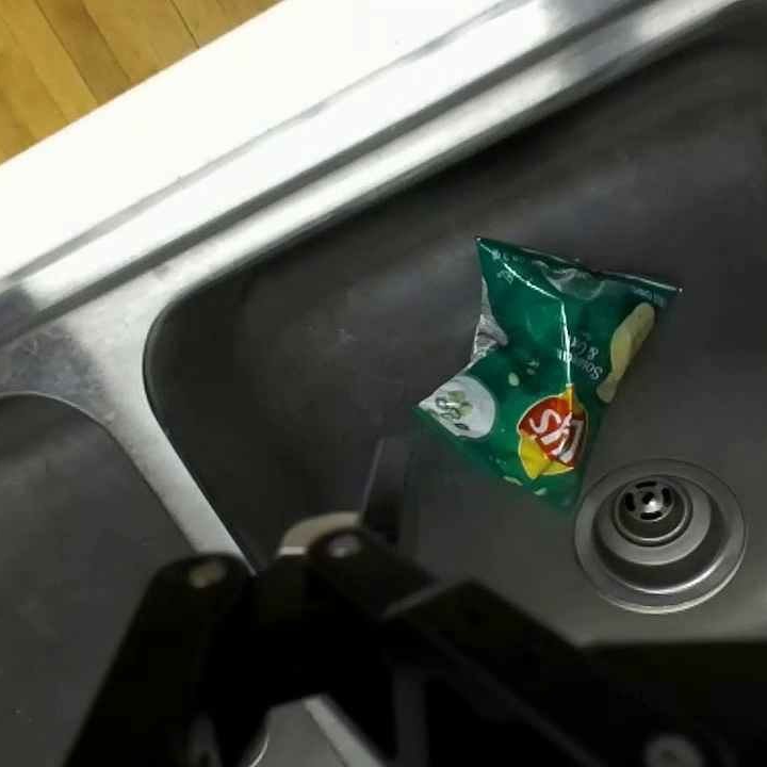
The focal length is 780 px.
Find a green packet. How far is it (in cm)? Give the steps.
Pixel: (551, 361)
Edge pixels: (480, 461), (578, 262)
Size in pixels = √((578 − 480)² + (461 − 262)²) = 222 px
Actual size ≈ 12.1 cm
Depth = focal length × actual size / size in pixels = 780 × 12.1 / 222 = 42.5 cm
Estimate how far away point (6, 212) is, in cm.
33.4
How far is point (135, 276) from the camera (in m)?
0.342
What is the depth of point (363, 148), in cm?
31.7
